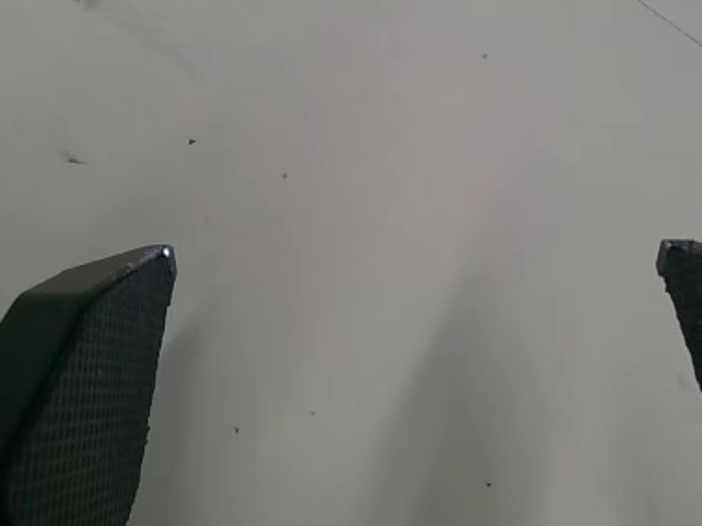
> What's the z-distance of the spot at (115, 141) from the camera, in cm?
13.6 centimeters.
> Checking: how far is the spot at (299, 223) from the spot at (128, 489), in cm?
7.0 centimeters.
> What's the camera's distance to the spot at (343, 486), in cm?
12.4 centimeters.
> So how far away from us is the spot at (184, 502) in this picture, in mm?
112 millimeters.
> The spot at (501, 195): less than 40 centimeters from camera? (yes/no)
Yes.
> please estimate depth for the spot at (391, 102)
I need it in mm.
175 millimeters.
